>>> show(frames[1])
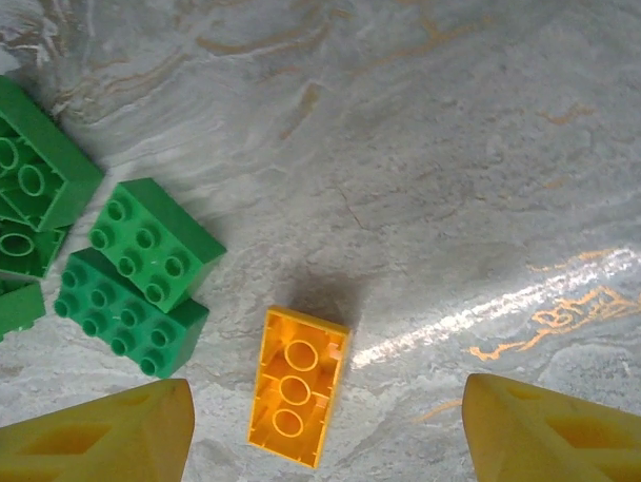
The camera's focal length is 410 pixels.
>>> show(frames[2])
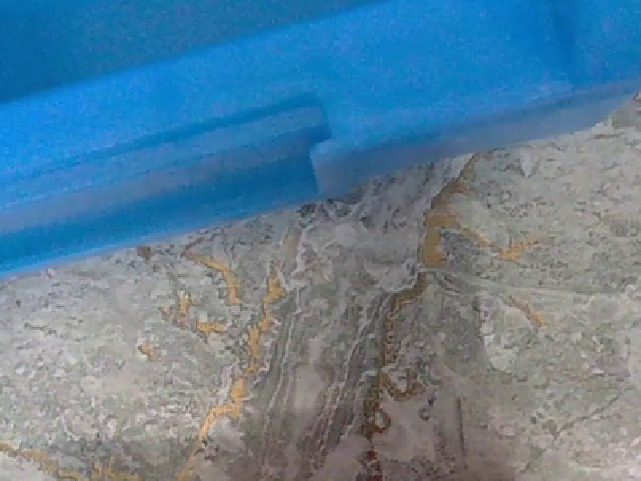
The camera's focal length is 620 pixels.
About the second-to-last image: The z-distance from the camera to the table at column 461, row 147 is 140 mm.
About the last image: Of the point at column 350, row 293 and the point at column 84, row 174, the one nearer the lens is the point at column 84, row 174.
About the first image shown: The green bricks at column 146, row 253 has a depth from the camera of 169 mm.
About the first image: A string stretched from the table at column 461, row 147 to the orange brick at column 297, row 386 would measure 109 mm.
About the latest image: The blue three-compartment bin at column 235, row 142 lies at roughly 73 mm from the camera.
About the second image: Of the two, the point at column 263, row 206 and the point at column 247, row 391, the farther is the point at column 247, row 391.
